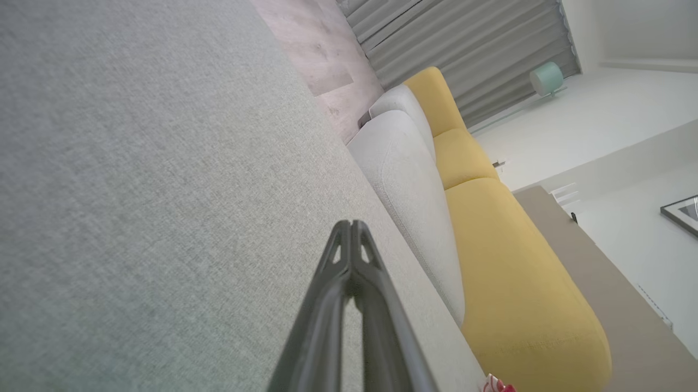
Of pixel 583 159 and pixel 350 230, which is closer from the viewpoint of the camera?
pixel 350 230

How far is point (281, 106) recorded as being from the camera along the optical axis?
264mm

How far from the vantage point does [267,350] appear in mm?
147

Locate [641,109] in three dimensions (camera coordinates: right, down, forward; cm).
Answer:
(204.8, -68.3, 174.1)

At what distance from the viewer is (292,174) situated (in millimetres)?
229

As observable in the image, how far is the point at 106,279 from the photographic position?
0.333ft

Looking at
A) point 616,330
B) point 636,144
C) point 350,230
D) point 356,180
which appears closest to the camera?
point 350,230

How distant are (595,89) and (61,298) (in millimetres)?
3521

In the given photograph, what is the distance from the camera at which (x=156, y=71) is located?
0.517ft

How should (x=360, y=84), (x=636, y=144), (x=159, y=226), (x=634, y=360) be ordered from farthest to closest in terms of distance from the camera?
1. (x=360, y=84)
2. (x=636, y=144)
3. (x=634, y=360)
4. (x=159, y=226)

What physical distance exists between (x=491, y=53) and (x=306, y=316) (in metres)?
3.79

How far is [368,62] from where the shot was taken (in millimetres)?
3133

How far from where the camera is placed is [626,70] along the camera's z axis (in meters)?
2.36

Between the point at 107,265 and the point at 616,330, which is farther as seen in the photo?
the point at 616,330

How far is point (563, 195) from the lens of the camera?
1680mm

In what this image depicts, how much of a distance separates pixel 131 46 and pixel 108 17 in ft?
0.07

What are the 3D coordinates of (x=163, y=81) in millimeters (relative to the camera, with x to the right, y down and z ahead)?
(-112, -77, 159)

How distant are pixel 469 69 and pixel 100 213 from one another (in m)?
3.73

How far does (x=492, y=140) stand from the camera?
8.780 ft

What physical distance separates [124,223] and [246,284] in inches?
2.62

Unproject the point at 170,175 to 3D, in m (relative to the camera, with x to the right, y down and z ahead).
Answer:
(-0.093, -0.017, 0.139)

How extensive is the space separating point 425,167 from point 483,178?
2.349 feet

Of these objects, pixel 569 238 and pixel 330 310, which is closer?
pixel 330 310
